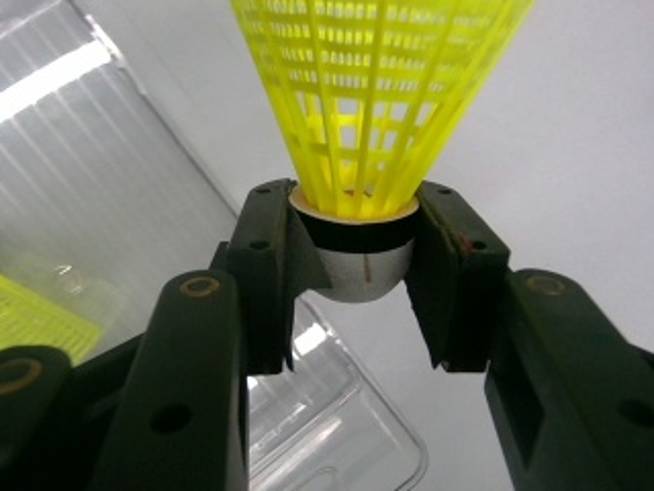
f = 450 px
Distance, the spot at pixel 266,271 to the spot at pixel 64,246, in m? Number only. 0.164
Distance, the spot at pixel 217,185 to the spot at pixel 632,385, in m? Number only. 0.181
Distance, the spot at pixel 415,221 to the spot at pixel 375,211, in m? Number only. 0.009
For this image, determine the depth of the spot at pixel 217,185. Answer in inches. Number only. 8.0
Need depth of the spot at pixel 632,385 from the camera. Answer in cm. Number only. 4.6
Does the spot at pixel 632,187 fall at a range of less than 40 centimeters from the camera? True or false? True
